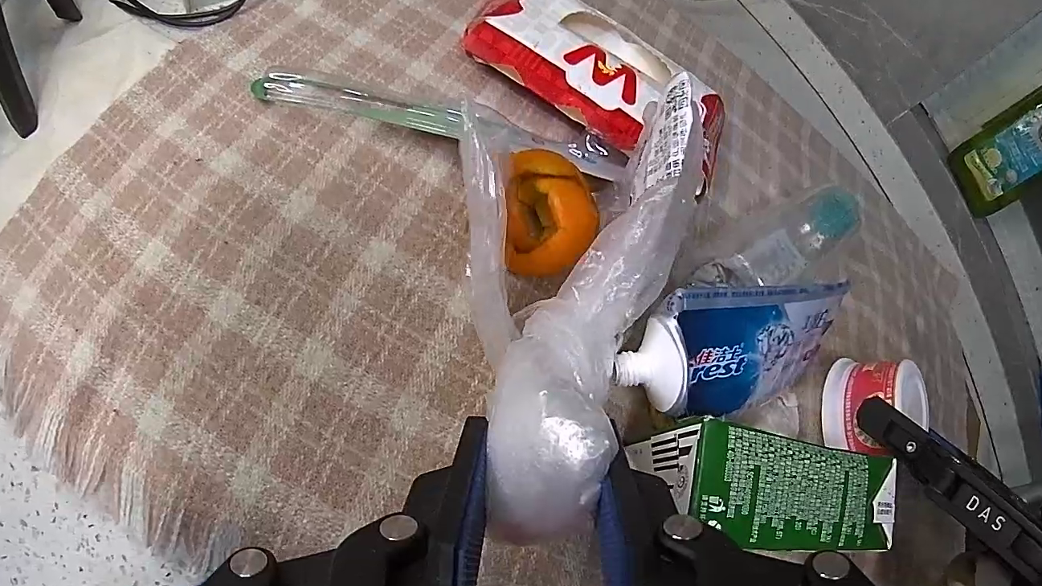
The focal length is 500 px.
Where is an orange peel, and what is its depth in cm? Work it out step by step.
Position in the image: (548, 211)
Endpoints: (552, 277), (553, 153)
Apparent span = √((553 − 552)² + (277 − 153)²) = 124 px
Real span ≈ 4.9 cm
Distance = focal length × real span / apparent span = 500 × 4.9 / 124 = 19.8 cm
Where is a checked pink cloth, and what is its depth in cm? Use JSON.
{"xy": [214, 252], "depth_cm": 15.4}
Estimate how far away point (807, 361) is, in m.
0.242
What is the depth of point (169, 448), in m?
0.121
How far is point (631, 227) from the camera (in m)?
0.150
